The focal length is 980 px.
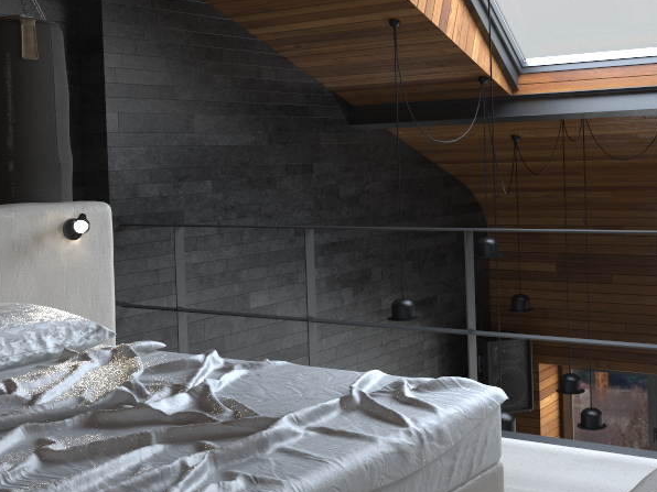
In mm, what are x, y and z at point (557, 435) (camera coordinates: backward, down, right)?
(-9686, 1881, 2270)

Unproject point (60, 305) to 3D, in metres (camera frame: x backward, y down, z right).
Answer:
(-3.88, 0.22, -1.02)

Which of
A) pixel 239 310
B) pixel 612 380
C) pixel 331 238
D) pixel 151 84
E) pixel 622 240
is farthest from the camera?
pixel 612 380

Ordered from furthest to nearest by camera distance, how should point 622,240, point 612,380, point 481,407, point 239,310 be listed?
point 612,380 > point 622,240 > point 239,310 > point 481,407

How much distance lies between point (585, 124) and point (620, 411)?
3496 mm

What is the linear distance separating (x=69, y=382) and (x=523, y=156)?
5.79m

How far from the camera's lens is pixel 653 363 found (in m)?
8.63

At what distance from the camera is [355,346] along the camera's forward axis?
776 centimetres

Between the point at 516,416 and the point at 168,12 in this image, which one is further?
the point at 516,416

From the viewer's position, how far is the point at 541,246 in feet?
30.1

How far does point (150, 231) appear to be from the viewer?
603 cm

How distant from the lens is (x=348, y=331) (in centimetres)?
769

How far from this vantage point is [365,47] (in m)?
6.54

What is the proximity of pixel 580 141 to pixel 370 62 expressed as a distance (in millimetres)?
1861

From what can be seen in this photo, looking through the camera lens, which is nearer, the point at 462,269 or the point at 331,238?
the point at 331,238

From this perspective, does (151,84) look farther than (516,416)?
No

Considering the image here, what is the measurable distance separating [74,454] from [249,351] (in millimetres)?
4628

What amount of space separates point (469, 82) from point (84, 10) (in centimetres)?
261

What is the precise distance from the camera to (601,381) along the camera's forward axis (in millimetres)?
9442

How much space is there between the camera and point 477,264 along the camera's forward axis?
9350 millimetres

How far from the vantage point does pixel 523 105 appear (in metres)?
6.79

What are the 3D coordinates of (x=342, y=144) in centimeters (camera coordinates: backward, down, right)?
(-756, -79, 11)

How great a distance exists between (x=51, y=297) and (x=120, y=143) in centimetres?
214
